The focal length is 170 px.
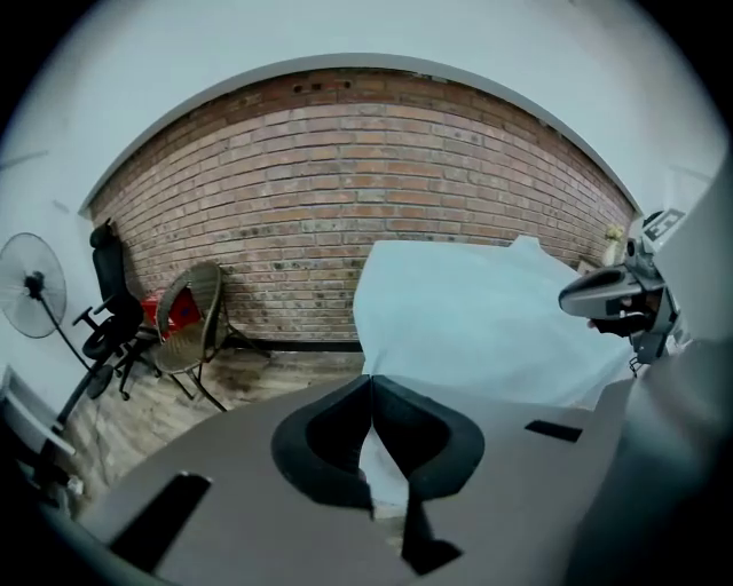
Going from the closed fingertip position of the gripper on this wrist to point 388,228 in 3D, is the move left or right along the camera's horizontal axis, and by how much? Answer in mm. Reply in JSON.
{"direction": "right", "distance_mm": 82}

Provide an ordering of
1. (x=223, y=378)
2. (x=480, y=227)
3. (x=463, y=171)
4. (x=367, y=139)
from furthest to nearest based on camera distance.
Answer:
(x=223, y=378) > (x=480, y=227) > (x=463, y=171) > (x=367, y=139)

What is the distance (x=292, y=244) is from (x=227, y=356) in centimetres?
94.4

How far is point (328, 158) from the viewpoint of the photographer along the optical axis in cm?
56.1

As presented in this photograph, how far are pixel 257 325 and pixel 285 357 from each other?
27.1cm

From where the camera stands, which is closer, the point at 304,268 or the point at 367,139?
the point at 367,139

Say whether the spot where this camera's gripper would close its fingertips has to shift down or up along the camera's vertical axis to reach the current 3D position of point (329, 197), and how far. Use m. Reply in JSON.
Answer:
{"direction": "up", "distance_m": 0.436}

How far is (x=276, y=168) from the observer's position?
560 millimetres

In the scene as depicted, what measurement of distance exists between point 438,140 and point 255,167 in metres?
0.745

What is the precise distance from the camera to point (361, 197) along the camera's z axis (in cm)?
64.7

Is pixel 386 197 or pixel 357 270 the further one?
pixel 357 270

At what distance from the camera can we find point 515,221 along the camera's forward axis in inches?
27.48

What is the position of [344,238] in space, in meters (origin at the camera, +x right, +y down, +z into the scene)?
(-0.103, -0.233, 0.730)

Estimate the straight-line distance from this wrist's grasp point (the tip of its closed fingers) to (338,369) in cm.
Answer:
96.0

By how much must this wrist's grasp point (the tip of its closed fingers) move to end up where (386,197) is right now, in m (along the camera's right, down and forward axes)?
(0.068, -0.438, 0.540)

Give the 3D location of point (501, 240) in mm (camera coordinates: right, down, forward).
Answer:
(694, -266, 752)

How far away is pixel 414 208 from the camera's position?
26.60 inches

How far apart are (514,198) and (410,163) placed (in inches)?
22.16

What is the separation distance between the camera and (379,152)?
55.9 cm

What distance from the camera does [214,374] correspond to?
0.842 meters

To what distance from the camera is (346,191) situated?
631mm

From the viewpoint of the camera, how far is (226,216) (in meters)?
0.631

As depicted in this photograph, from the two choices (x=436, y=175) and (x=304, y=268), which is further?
(x=304, y=268)

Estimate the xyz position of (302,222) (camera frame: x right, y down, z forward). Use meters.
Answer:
(-0.276, -0.296, 0.683)

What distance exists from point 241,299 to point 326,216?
67.8 centimetres

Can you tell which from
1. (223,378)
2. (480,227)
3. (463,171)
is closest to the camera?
(463,171)

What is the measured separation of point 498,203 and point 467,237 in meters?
0.234
